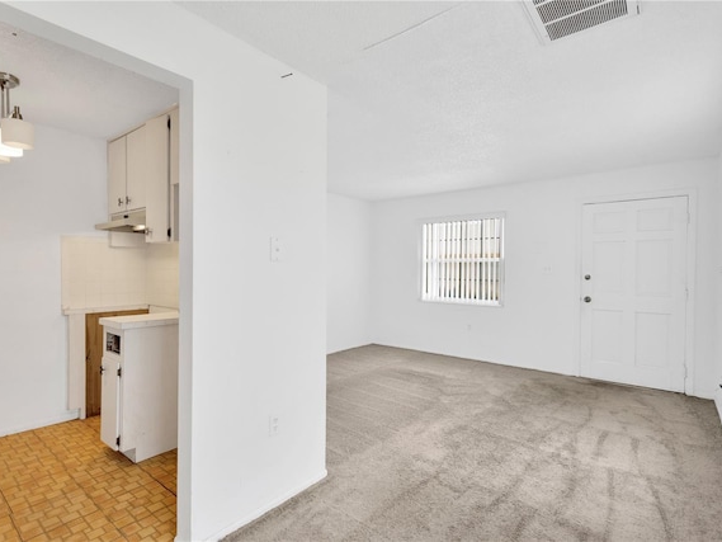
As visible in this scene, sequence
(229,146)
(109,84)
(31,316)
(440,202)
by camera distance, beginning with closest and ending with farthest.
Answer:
(229,146)
(109,84)
(31,316)
(440,202)

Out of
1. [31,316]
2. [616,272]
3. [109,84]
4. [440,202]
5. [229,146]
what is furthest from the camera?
[440,202]

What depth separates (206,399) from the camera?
180 cm

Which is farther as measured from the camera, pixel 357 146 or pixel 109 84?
pixel 357 146

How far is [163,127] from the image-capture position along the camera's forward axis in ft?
8.79

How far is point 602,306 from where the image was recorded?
4570 millimetres

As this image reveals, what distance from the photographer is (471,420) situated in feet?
11.0

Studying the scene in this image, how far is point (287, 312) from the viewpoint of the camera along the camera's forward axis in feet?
7.11

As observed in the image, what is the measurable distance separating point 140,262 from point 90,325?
28.1 inches

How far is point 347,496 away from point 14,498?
6.03ft

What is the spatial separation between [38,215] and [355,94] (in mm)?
2709

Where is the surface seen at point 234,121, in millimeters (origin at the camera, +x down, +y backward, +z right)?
(-732, -1899, -621)

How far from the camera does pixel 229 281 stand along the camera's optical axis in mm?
1876

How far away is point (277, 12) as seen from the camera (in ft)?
5.57

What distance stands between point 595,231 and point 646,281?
0.75m

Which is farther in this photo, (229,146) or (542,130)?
(542,130)

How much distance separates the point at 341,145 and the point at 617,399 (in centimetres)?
369

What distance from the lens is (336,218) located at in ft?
19.7

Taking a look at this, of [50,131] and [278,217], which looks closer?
[278,217]

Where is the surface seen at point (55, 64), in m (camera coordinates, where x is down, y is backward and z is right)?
(-1.13, -2.13, -1.68)

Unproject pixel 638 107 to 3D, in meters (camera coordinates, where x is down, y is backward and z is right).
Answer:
(-1.13, -2.70, 1.92)

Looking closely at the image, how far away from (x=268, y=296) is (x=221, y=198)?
552 millimetres

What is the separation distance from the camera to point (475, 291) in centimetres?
572
